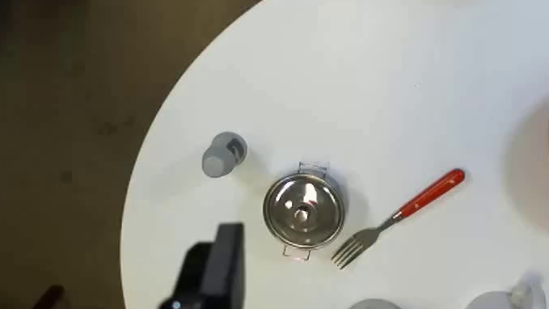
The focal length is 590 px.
> Camera-to-point at column 259, row 105 range? [m] Return JSON.
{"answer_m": 0.739}
> Along the viewing direction, how far away is the point at column 299, row 296? [m] Return JSON.
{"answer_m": 0.801}
> The point at column 52, row 51 — depth? [m] Return JSON.
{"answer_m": 1.825}
> Estimate how far from the lens the point at column 475, row 116 is. [m] Return JSON.
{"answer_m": 0.675}
> Say how far the point at column 52, row 51 is from the point at column 259, row 105. [m] Return JSON.
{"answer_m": 1.288}
> Guess how far the point at column 259, row 151 is from the lens. [m] Return JSON.
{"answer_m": 0.756}
